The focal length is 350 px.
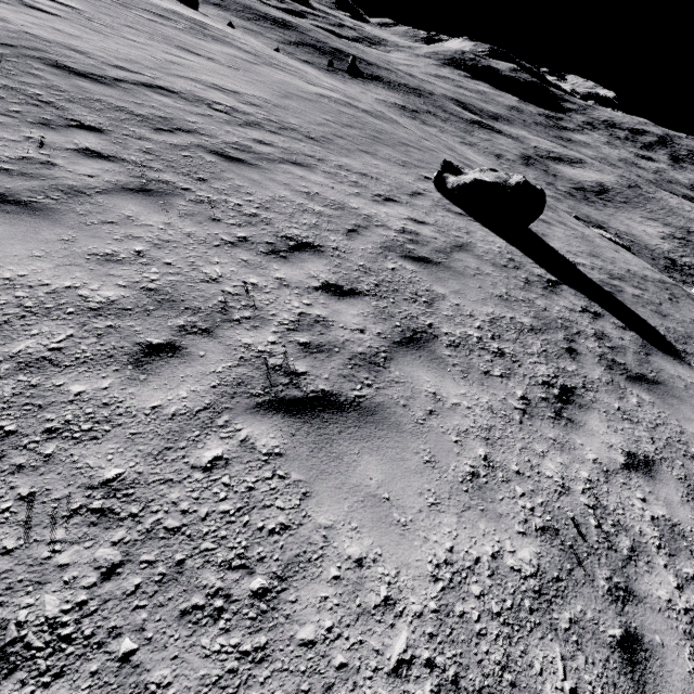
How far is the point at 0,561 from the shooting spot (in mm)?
1681

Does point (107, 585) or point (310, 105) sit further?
point (310, 105)

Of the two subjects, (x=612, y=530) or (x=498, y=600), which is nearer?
(x=498, y=600)

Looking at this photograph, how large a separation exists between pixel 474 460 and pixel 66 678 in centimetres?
294

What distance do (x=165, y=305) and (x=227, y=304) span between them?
57cm

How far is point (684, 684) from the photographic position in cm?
236

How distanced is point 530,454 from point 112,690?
351 cm

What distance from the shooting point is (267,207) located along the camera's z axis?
562 centimetres

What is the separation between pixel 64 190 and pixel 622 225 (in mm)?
83064

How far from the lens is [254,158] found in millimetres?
7113

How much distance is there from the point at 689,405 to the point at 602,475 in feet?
11.6

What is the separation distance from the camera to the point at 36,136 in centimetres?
485

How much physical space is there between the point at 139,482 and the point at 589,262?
12.1 metres

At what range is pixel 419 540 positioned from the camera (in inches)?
96.6

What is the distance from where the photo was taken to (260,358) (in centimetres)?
321

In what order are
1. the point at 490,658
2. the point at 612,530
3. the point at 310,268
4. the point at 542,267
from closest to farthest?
1. the point at 490,658
2. the point at 612,530
3. the point at 310,268
4. the point at 542,267

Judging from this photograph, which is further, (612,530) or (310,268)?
(310,268)

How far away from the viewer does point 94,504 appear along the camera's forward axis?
77.6 inches

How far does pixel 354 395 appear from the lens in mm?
3268

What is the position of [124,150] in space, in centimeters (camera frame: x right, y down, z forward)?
(-348, -307, 542)

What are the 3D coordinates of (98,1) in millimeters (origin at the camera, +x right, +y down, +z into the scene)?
(-11161, -15490, 15562)

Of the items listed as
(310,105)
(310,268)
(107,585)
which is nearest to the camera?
(107,585)

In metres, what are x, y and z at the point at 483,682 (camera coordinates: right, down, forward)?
(0.77, 1.91, 1.97)
